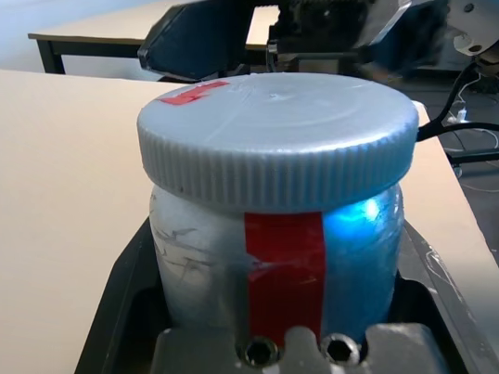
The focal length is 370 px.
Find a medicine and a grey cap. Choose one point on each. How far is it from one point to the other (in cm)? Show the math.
Medicine: at (275, 170), depth ≈ 6.1 cm
Grey cap: at (262, 142), depth ≈ 6.3 cm
Difference in the image plane ≈ 0.5 cm
Depth difference = 6.3 − 6.1 = 0.2 cm
Total distance = √(difference in the image plane² + depth difference²) = √(0.5² + 0.2²) = 0.5 cm
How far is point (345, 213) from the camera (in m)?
0.068
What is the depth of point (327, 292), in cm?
7.1
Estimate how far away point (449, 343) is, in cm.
6.6
